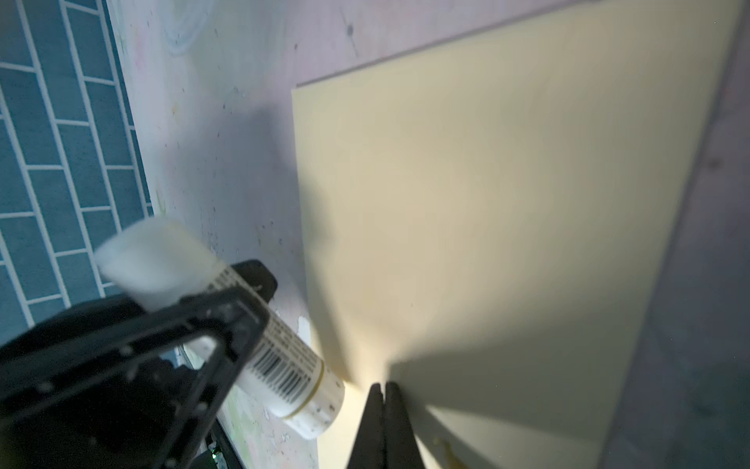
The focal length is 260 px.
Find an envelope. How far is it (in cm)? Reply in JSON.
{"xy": [486, 223], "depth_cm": 6.3}
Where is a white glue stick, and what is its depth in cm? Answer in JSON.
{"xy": [292, 373], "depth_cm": 9.3}
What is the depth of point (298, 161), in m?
0.11
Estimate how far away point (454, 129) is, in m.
0.06
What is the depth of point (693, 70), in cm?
3.8
